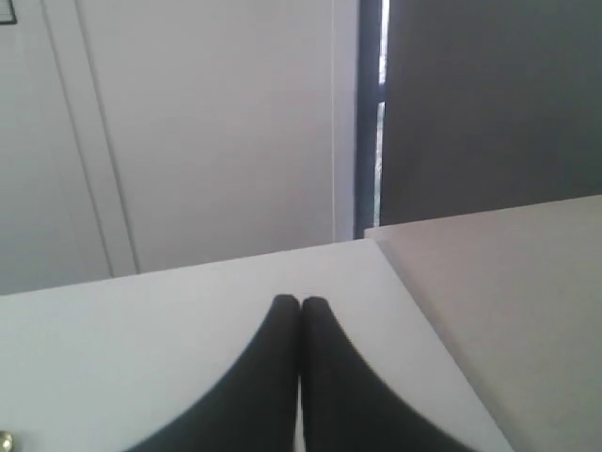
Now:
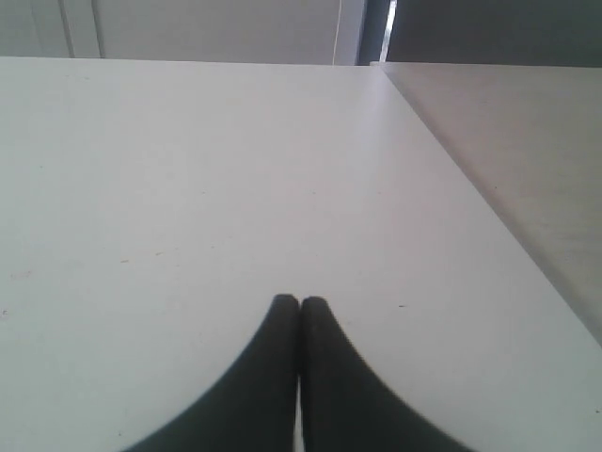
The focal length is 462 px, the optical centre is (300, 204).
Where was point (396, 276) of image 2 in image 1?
out of view
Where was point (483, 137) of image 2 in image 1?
[470, 308]
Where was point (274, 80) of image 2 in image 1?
[283, 272]
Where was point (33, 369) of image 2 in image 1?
out of view
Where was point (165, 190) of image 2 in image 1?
hidden
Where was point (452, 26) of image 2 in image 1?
[431, 177]
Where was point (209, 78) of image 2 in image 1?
[228, 280]
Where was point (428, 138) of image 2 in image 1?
[422, 322]
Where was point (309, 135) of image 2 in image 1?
hidden
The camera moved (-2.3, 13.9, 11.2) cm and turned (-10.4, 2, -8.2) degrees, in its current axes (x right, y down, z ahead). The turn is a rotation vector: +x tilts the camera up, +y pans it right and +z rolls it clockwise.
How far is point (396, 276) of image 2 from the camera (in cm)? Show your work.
Same point in image 1: out of view, so can't triangulate
Depth ≈ 35.2 cm
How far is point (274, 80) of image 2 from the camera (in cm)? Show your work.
Same point in image 1: (283, 272)
Lens distortion: small
Corrected for the turn = (283, 272) rotated by (10.4, -2, 8.2) degrees = (264, 184)
Disparity in y = 184 - 80 = 104 px
Pixels from centre = 184 - 204 = -20 px
Depth = (focal length · move down - pixels from centre · move ahead) / disparity = (462 · 13.9 - (-20) · 11.2) / 104 = (6421.8 - (-224)) / 104 = 6645.8 / 104 = 63.9 cm
